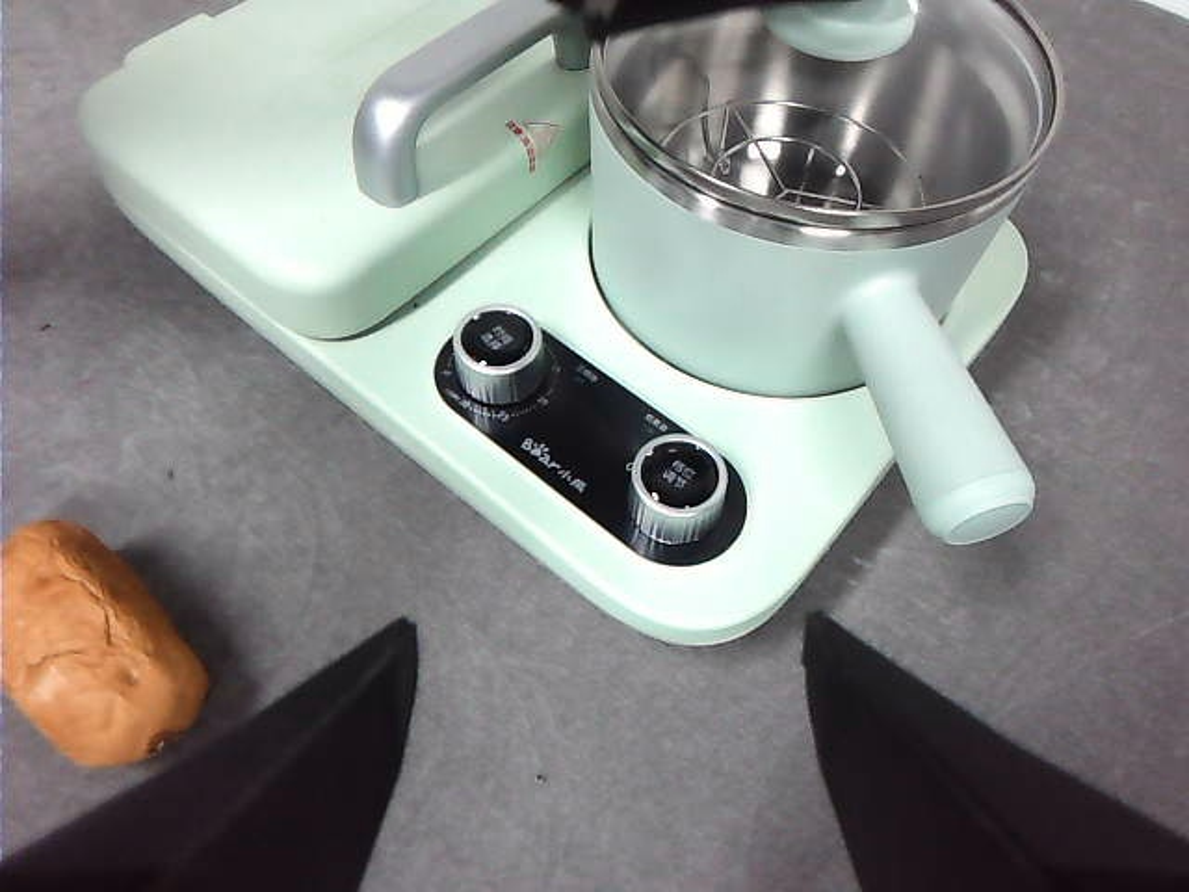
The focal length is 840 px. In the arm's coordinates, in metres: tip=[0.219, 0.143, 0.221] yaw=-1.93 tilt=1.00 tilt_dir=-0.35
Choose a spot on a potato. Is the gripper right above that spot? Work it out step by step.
Potato: at (101, 669)
Going straight down, the gripper lands at: (612, 877)
Offset right in the picture ≈ -0.167 m
Offset up in the picture ≈ 0.052 m
Picture right, in the arm's axes = (cos(yaw), sin(yaw)) = (cos(-1.93), sin(-1.93)) = (-0.352, -0.936)
Picture up, in the arm's axes = (-sin(yaw), cos(yaw)) = (0.936, -0.352)
Move = offset right × picture right + offset up × picture up = -0.167 × (-0.352, -0.936) + 0.052 × (0.936, -0.352) = (0.107, 0.138) m
New position = tip + move = (0.219, 0.143) + (0.107, 0.138) = (0.326, 0.281) m
Length of the move = √(0.107² + 0.138²) = 0.175 m
Lined up (within 0.02 m)? 0.175 ≥ 0.02, so no
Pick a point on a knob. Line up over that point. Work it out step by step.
Knob: at (679, 472)
Going straight down, the gripper lands at: (612, 877)
Offset right in the picture ≈ 0.021 m
Offset up in the picture ≈ 0.111 m
Picture right, in the arm's axes = (cos(yaw), sin(yaw)) = (cos(-1.93), sin(-1.93)) = (-0.352, -0.936)
Picture up, in the arm's axes = (-sin(yaw), cos(yaw)) = (0.936, -0.352)
Move = offset right × picture right + offset up × picture up = 0.021 × (-0.352, -0.936) + 0.111 × (0.936, -0.352) = (0.097, -0.059) m
New position = tip + move = (0.219, 0.143) + (0.097, -0.059) = (0.316, 0.084) m
Length of the move = √(0.097² + (-0.059)²) = 0.114 m
Already lined up (within 0.02 m)? 0.114 ≥ 0.02, so no
